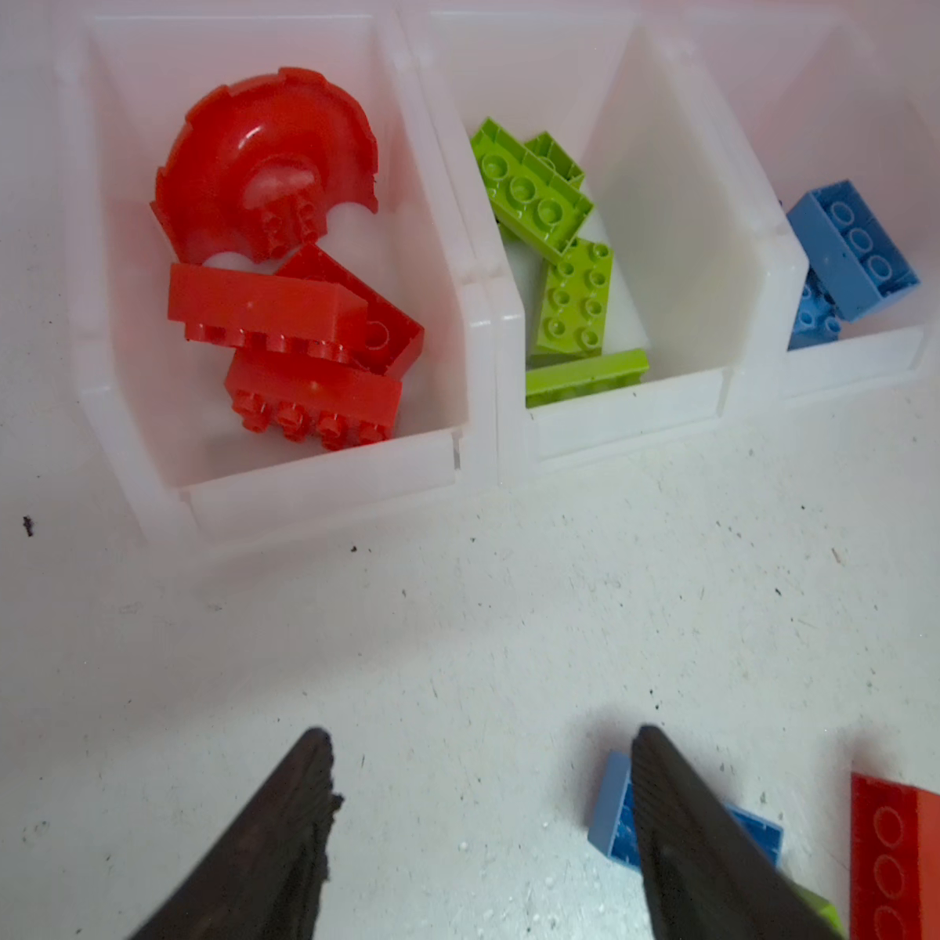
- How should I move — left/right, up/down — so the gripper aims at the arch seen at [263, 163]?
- The offset is 84 mm left and 93 mm up.
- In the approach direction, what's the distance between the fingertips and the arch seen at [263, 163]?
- 176 mm.
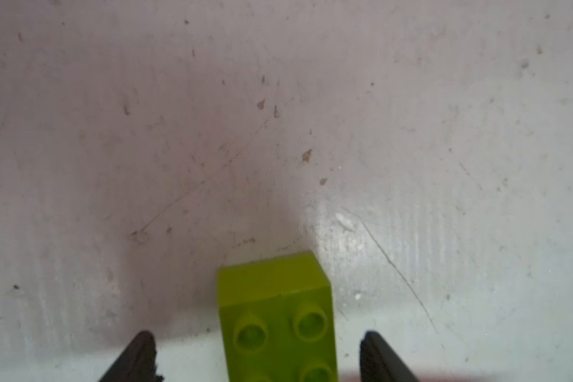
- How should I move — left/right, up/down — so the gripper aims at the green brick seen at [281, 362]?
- The offset is 8 mm right and 5 mm down.
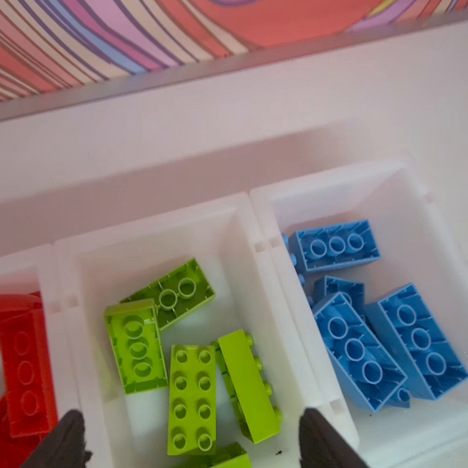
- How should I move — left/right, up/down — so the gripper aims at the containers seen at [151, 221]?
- The offset is 22 mm left and 11 mm up.
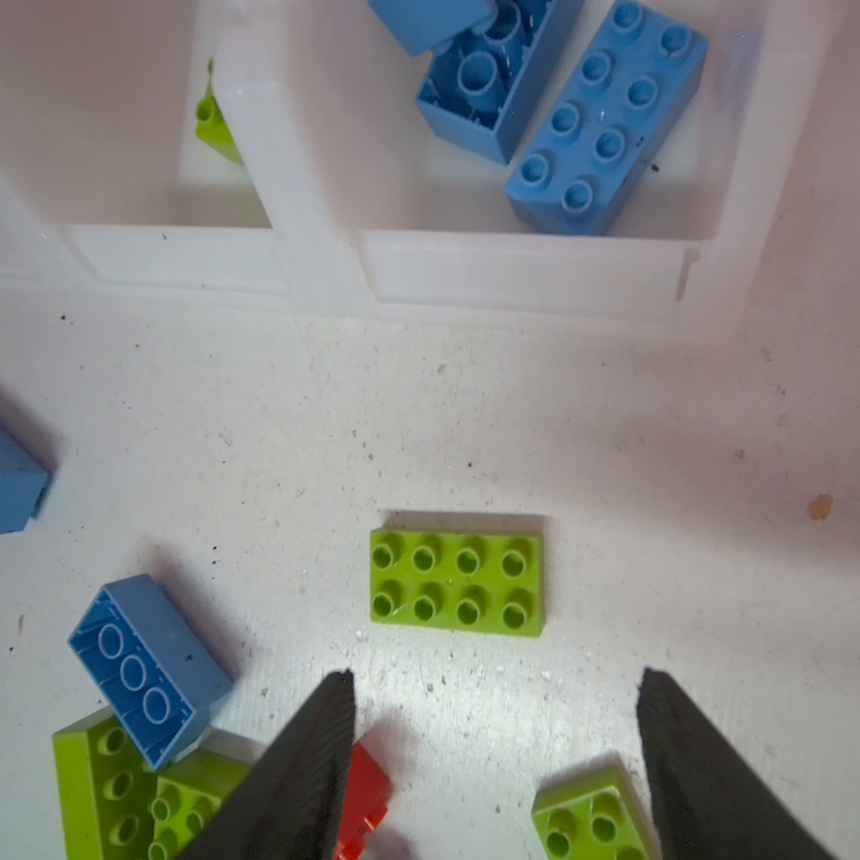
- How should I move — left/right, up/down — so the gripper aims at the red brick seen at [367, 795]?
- The offset is 43 mm left and 105 mm down.
